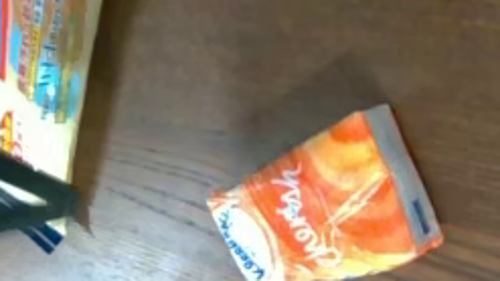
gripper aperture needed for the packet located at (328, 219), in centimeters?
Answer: Roughly 4.9cm
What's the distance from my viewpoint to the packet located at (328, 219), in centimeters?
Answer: Roughly 22.3cm
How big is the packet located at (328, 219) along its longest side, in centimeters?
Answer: Roughly 7.3cm
